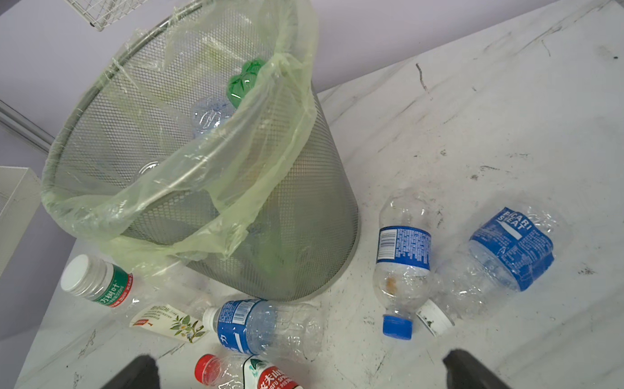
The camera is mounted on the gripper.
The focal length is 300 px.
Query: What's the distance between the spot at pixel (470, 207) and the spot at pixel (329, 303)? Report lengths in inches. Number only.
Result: 8.4
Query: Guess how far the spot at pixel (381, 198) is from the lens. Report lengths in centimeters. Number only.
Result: 44.9
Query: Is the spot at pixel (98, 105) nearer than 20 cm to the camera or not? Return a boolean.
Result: False
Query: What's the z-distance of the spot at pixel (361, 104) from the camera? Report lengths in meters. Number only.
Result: 0.561
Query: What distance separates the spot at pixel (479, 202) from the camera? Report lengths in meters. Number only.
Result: 0.393
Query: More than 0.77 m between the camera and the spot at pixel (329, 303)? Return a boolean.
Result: False
